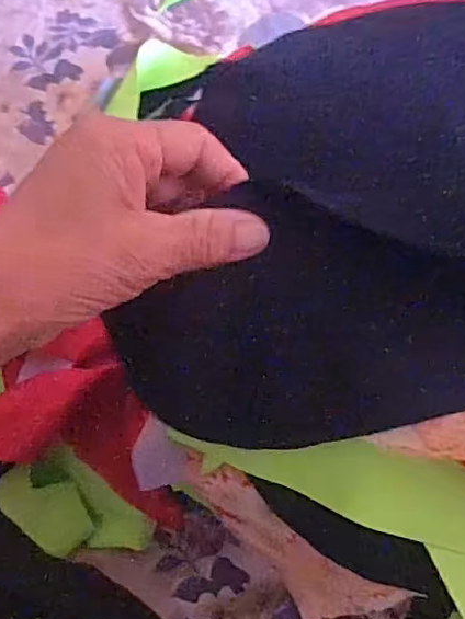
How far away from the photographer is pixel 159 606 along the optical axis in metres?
0.52

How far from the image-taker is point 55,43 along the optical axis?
752mm

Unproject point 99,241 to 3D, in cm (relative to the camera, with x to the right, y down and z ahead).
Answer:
(-4.6, -2.3, 21.4)

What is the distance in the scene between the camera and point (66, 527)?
510mm

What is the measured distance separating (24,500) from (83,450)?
0.213 ft

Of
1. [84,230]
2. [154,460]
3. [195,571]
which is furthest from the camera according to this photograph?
[195,571]

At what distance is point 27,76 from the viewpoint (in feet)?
2.42

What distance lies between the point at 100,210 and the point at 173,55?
0.54 metres

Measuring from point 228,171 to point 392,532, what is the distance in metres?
0.16

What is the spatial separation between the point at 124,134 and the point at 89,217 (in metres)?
0.03

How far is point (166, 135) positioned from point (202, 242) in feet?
0.14

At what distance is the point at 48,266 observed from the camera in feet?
0.68

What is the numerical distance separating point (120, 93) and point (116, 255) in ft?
1.68

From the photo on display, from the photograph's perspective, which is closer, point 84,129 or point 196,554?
point 84,129

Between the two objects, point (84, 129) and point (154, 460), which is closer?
point (84, 129)

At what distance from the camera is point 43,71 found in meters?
0.74

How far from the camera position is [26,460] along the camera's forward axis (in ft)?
1.65

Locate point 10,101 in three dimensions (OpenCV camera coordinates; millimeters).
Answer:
(-256, -235, 721)

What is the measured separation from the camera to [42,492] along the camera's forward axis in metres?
0.51

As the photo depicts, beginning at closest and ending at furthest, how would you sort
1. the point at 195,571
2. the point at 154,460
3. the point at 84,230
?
1. the point at 84,230
2. the point at 154,460
3. the point at 195,571

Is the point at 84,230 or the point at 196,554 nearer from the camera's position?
the point at 84,230

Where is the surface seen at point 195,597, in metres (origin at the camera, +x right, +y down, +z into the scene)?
(-0.033, 0.260, 0.525)

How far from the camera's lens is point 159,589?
524mm
